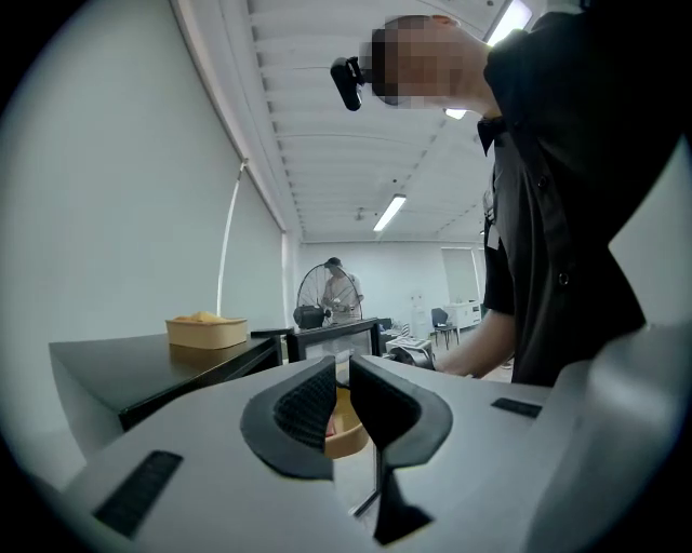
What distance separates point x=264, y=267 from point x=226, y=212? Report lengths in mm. About 996 mm.
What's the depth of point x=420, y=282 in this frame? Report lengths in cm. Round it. I'd say 393 cm.
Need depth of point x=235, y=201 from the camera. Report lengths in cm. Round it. Maybe 126 cm.
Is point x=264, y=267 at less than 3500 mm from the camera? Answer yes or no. yes
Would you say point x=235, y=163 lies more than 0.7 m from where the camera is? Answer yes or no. yes
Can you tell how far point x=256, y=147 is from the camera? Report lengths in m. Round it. Looks like 1.23 m.
